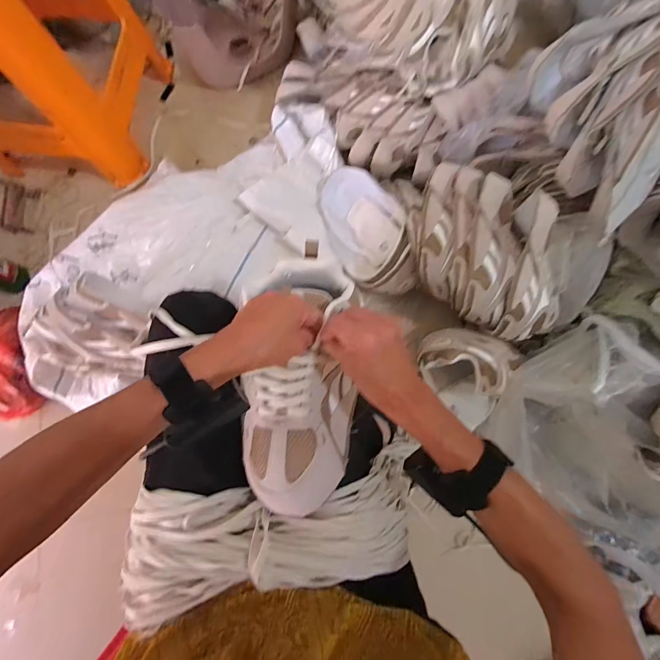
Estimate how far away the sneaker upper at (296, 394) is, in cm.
38.4
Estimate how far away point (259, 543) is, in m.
0.351
